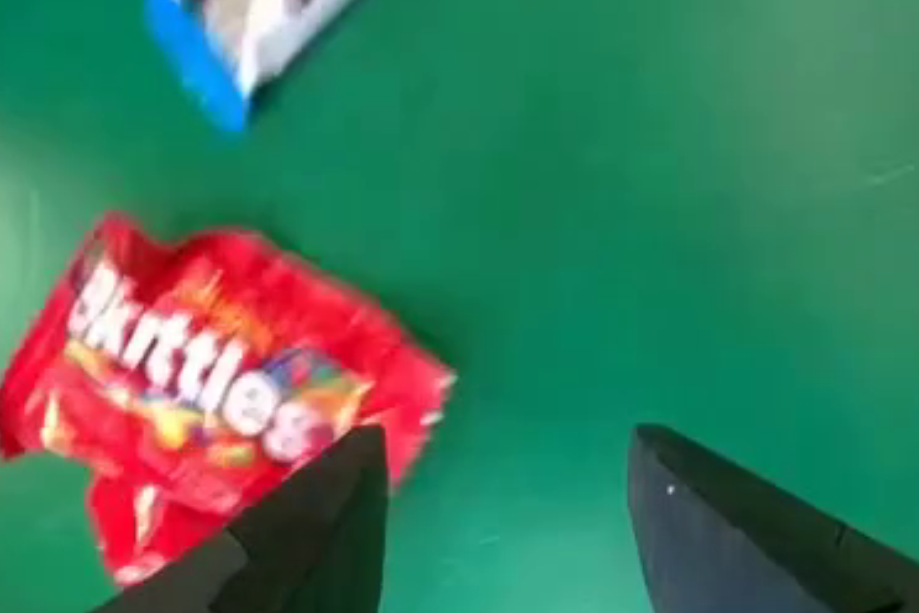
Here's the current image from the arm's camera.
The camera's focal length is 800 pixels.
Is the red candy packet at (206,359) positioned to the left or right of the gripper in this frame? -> Left
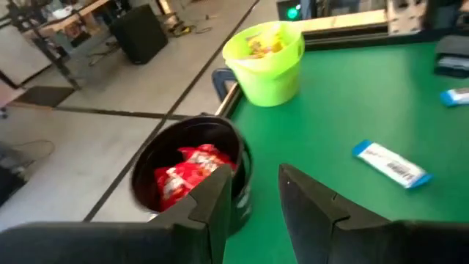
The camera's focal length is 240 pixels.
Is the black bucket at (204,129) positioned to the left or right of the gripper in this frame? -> Left
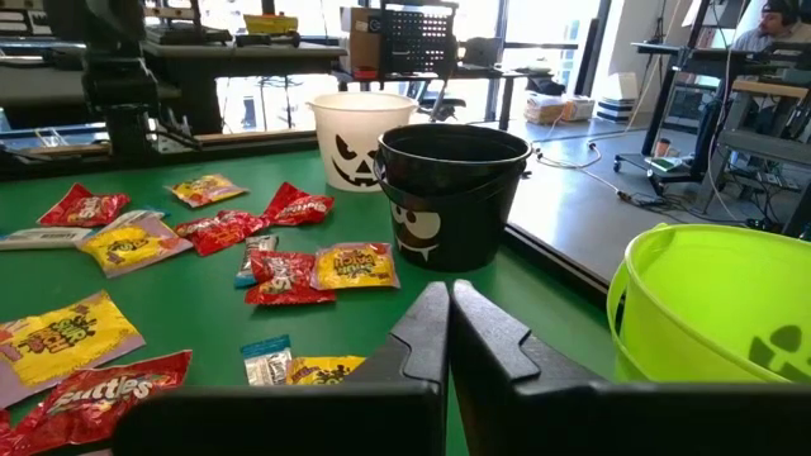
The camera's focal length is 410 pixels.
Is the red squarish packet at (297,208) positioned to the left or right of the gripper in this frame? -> Left
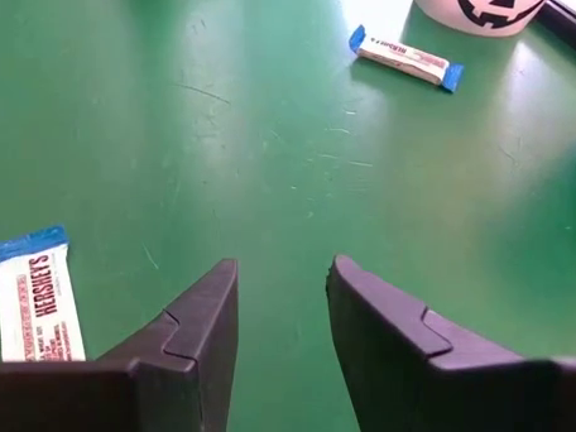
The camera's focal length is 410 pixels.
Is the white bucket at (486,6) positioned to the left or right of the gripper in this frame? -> Right
